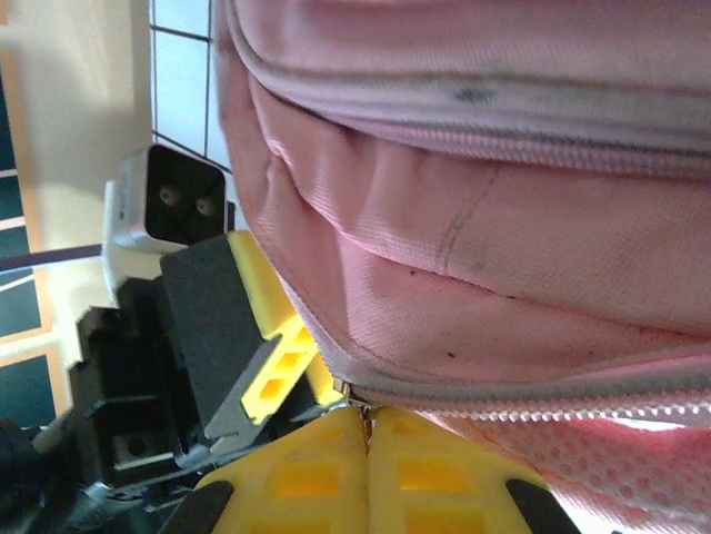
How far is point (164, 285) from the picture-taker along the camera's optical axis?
5.41 inches

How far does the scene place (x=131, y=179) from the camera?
18.1 centimetres

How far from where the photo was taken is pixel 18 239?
489 millimetres

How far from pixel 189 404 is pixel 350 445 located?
90 millimetres

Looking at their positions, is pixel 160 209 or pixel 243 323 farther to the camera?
pixel 160 209

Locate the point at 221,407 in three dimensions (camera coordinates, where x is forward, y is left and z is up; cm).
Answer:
(12.0, 3.7, -3.7)

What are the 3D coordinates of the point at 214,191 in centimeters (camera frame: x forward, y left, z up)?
(20.0, 6.4, 3.6)

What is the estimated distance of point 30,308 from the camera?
0.530 meters

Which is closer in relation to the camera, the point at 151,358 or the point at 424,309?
the point at 424,309

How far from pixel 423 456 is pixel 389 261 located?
1.80 inches

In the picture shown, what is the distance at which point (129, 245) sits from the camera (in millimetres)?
176

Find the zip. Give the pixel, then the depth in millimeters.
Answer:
(534, 395), 79 millimeters

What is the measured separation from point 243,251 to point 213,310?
0.75 inches

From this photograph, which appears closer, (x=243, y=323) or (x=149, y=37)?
(x=243, y=323)

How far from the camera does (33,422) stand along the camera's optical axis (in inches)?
23.40

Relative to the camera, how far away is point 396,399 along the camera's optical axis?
8.9 cm

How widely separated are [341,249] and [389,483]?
2.33 inches

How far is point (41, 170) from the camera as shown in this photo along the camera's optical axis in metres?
0.476
